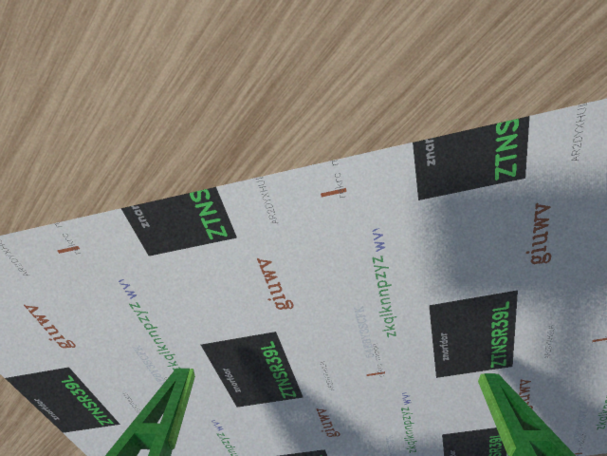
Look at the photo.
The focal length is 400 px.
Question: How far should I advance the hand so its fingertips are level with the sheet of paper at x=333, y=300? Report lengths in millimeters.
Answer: 27

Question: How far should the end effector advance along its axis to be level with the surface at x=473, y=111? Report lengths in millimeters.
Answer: 26

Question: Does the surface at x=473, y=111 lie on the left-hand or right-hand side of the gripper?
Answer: right

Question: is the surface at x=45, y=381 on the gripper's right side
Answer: no

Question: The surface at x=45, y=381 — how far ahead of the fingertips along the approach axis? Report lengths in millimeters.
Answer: 26

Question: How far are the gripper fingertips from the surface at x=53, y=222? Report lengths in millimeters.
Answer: 112

